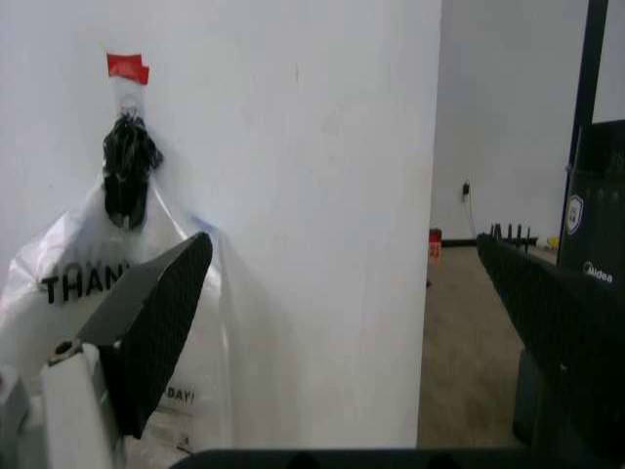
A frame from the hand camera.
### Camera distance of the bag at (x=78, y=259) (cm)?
45.9 cm.

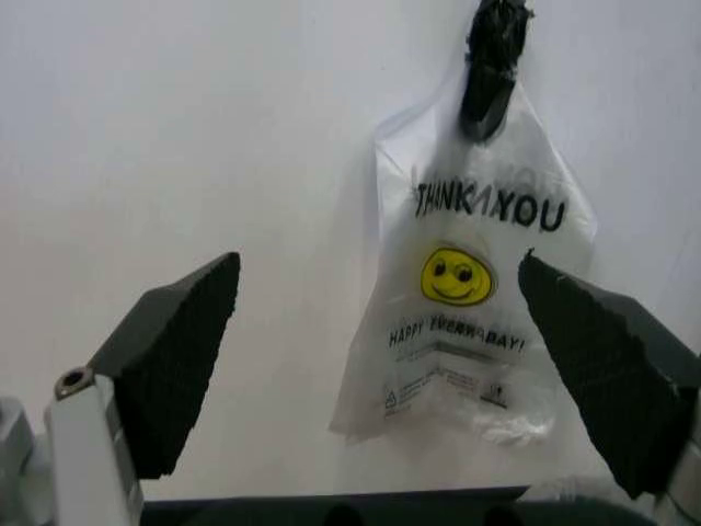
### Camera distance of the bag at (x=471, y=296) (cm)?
49.1 cm.

